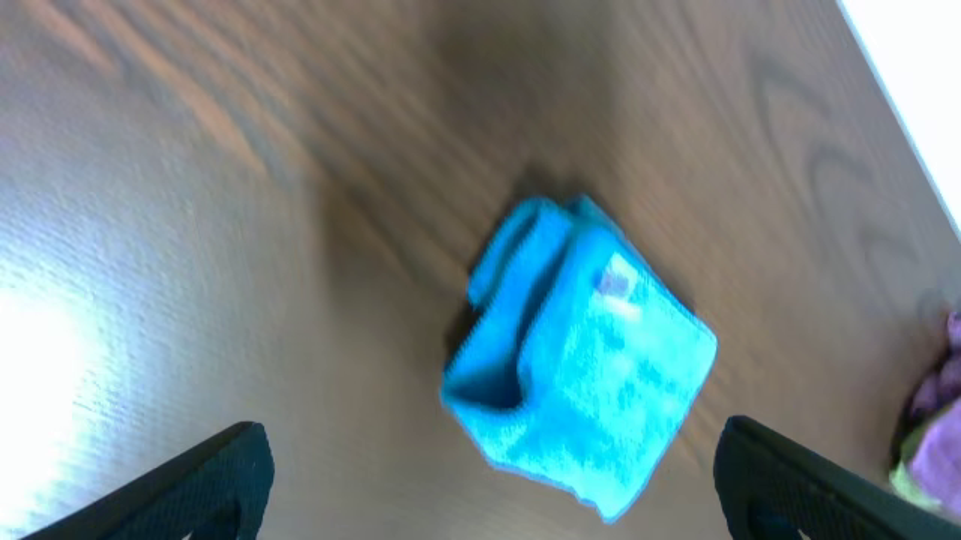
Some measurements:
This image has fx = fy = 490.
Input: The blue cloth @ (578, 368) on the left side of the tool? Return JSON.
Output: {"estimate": false}
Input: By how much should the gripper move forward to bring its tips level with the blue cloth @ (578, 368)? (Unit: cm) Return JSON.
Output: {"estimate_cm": 11.8}
